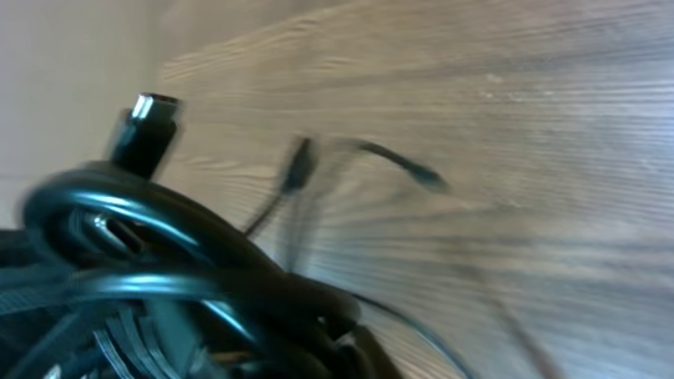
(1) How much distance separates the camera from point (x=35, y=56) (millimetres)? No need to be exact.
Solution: 674 mm
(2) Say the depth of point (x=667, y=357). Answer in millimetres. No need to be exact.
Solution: 198 mm
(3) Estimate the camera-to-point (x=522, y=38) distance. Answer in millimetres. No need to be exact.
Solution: 247 mm
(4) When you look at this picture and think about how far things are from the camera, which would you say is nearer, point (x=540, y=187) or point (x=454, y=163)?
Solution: point (x=540, y=187)
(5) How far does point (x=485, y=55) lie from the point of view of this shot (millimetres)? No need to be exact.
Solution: 265 mm
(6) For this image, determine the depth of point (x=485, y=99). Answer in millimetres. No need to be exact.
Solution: 265 mm
